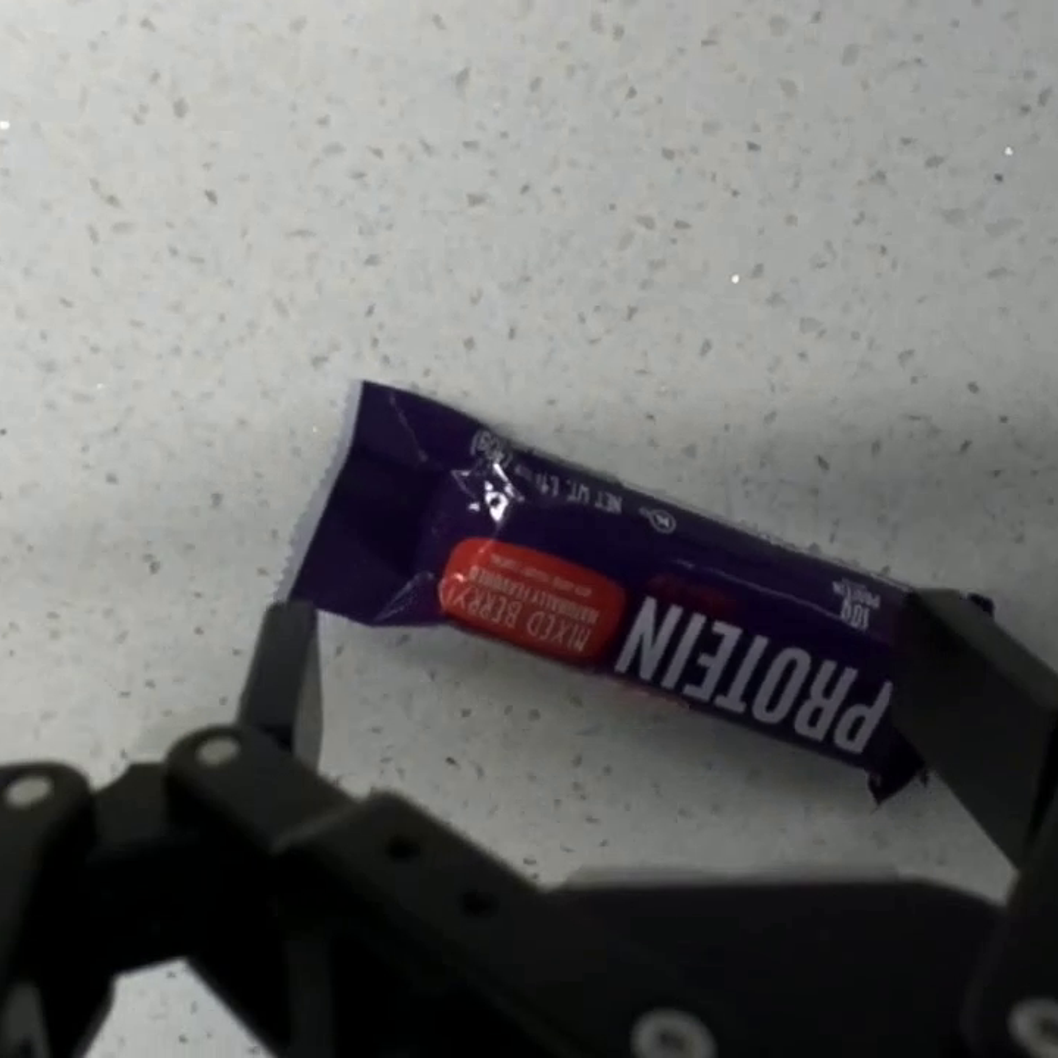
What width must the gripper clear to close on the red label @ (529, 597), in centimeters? Maybe 2.0 centimeters.
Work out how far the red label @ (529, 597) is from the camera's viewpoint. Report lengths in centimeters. 21.2 centimeters or so.
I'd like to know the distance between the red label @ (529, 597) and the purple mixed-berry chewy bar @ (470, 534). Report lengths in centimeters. Estimated: 1.7 centimeters.
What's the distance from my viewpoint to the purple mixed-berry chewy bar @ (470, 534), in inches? Roughly 8.3 inches from the viewpoint.
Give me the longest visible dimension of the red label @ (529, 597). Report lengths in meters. Approximately 0.036 meters.
